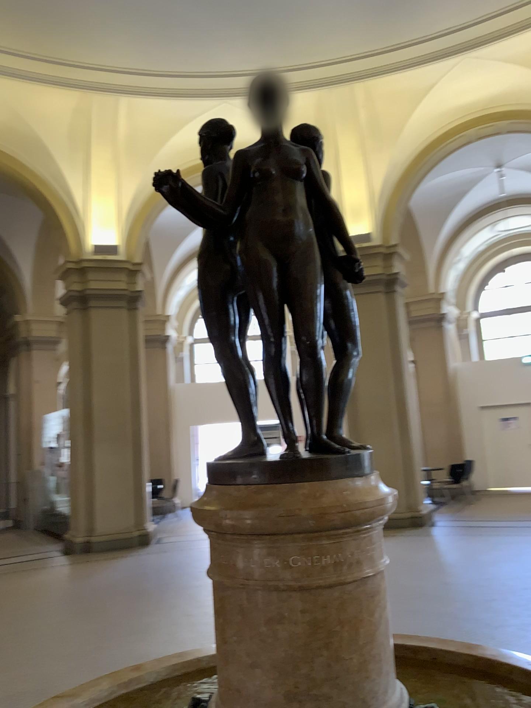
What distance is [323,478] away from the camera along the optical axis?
4.50 ft

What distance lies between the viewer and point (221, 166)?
1.63 meters

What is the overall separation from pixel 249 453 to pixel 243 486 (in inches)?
5.3

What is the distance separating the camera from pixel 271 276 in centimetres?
144

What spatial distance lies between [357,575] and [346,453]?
277 millimetres

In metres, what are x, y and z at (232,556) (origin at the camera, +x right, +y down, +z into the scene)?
(-0.08, 0.48, 1.39)

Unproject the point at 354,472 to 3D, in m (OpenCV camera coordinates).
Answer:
(0.21, 0.29, 1.40)

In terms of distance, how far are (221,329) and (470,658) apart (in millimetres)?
1490

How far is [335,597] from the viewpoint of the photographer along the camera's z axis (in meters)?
1.33

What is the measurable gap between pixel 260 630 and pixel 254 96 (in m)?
1.27

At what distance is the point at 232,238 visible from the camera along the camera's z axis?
5.19 ft

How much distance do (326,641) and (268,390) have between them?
0.59 m

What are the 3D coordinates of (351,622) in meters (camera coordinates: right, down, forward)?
(0.19, 0.61, 1.33)

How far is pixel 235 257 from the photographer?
5.30 feet

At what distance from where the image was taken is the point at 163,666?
2.20 meters

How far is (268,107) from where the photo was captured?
1479mm

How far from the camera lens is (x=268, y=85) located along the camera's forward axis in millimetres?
1492
